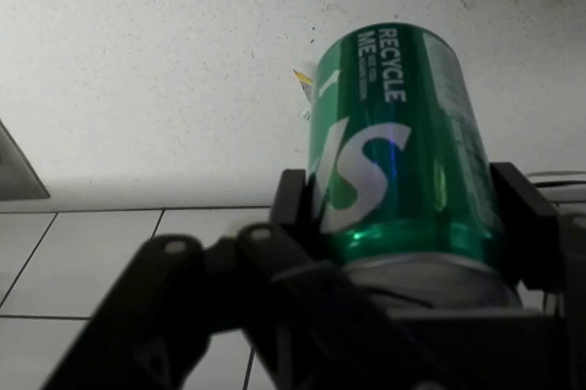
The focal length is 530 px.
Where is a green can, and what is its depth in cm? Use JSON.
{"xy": [404, 198], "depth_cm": 13.0}
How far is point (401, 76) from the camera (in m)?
0.16
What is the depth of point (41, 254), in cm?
85.5
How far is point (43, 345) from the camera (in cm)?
72.2
